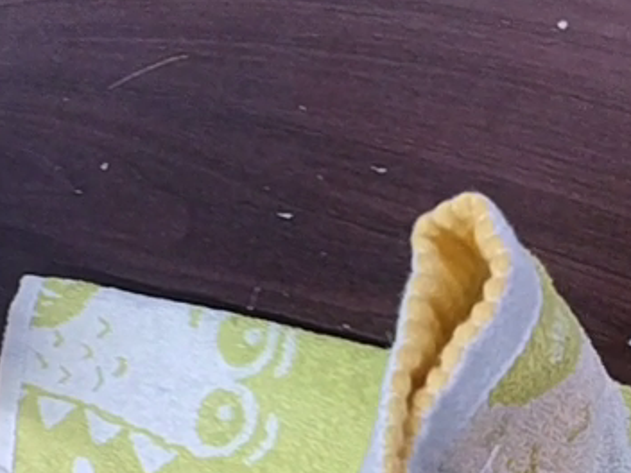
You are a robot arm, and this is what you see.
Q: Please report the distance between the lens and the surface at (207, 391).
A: approx. 25.8 cm
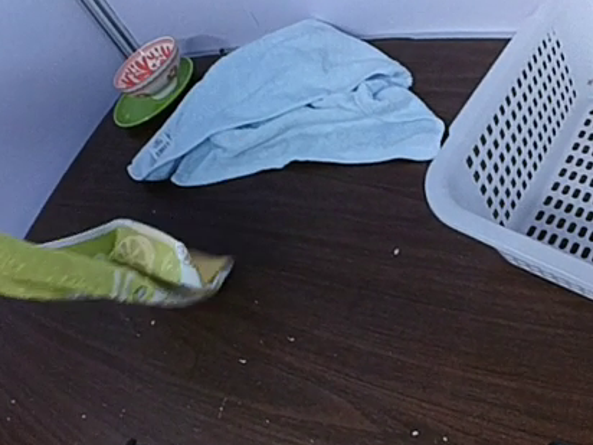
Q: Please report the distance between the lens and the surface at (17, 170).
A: approx. 72.2 cm
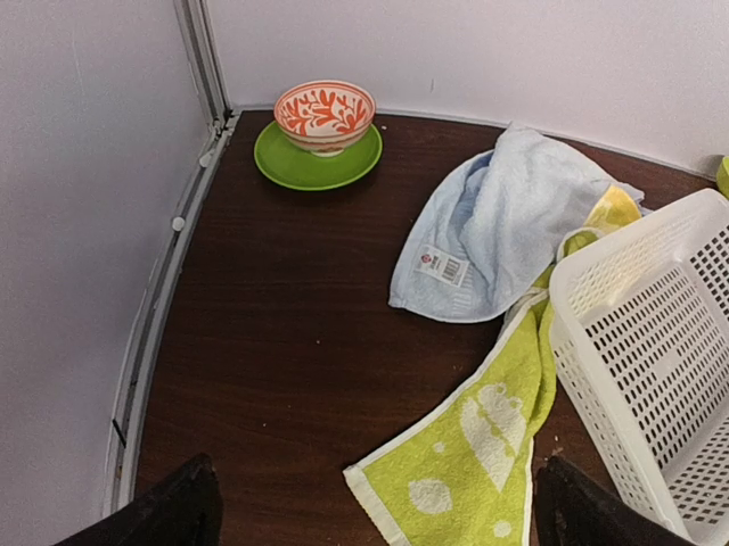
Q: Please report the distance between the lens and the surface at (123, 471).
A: approx. 26.2 cm
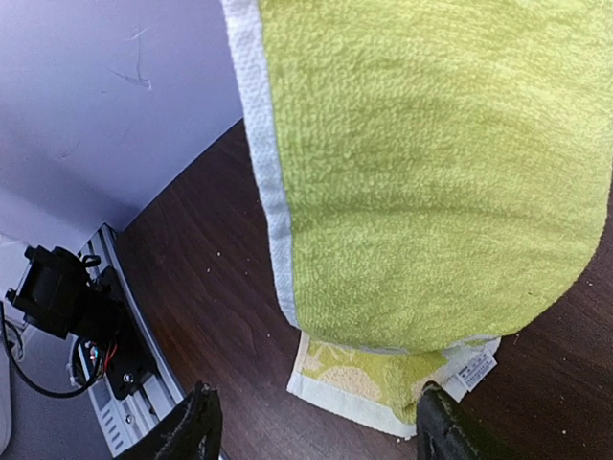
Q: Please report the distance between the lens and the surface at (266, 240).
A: approx. 34.9 cm
